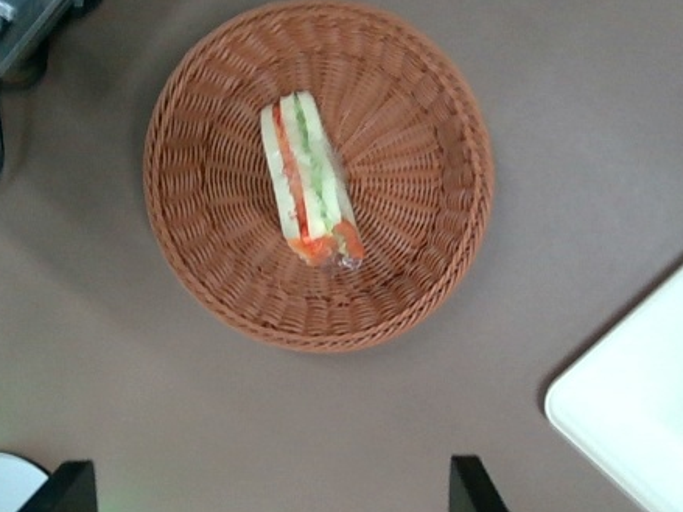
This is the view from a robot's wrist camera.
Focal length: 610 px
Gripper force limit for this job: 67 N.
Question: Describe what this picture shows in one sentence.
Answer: A wrapped sandwich lies in a round brown wicker basket on a grey surface, with a white object with a rounded corner at the right and dark gripper parts at the bottom edge.

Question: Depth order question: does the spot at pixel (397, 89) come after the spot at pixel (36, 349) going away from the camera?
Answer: Nope.

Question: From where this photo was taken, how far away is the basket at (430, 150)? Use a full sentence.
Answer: In this image, the depth of the basket at (430, 150) is roughly 20.9 in.

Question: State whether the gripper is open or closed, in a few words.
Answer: Open, fingers wide apart.

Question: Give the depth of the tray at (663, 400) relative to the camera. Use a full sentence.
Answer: From the lens, the tray at (663, 400) is about 22.3 in away.

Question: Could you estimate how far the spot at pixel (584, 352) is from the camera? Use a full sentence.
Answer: From the viewpoint of this photo, the spot at pixel (584, 352) is 22.3 in away.

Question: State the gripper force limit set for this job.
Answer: The gripper force limit is 67 N.

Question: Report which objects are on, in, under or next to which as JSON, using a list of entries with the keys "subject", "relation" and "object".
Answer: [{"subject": "sandwich", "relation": "in", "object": "wicker basket"}, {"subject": "wicker basket", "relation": "on", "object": "grey surface"}]

